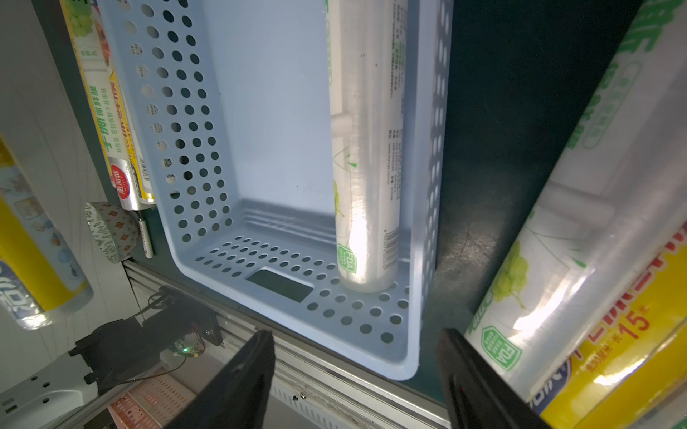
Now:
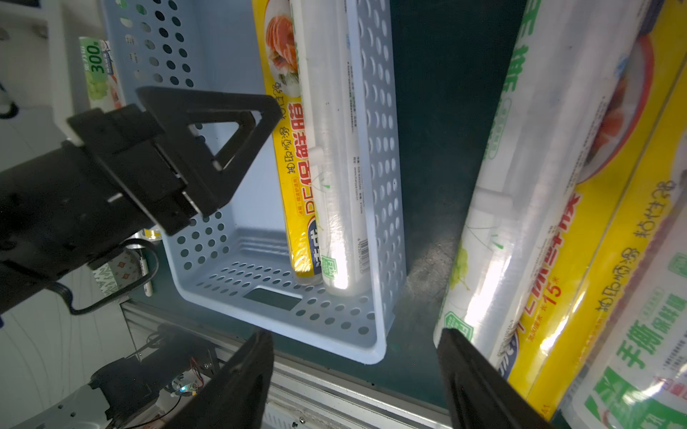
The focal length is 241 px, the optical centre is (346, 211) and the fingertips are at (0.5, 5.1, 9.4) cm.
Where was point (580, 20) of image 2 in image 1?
out of view
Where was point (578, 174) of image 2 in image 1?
out of view
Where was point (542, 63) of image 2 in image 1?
out of view
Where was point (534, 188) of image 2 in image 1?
[651, 195]
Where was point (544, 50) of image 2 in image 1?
out of view
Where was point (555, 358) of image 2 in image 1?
[619, 396]
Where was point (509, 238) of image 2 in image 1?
[597, 256]
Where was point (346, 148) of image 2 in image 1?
[381, 118]
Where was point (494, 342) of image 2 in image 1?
[545, 369]
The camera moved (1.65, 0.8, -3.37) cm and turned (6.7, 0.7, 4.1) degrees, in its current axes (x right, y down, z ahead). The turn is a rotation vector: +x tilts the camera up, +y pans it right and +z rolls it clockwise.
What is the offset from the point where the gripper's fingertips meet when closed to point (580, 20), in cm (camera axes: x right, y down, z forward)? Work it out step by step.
Match in image 1: out of view, so can't triangulate
Depth ≈ 10.7 cm
Right of the camera ≈ 10.4 cm
Down from the camera ≈ -7.9 cm
Offset = (right, down, depth) − fingertips = (10.4, -7.9, 10.7) − (0.5, 5.1, 9.4) = (9.9, -13.0, 1.3) cm
Between the fingers? no
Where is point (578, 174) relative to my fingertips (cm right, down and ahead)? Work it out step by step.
Match in image 1: out of view, so can't triangulate
Depth ≈ 12.8 cm
Right of the camera ≈ 12.3 cm
Down from the camera ≈ -1.8 cm
Offset = (right, down, depth) − fingertips = (12.3, -1.8, 12.8) − (0.5, 5.1, 9.4) = (11.8, -6.9, 3.4) cm
Between the fingers? no
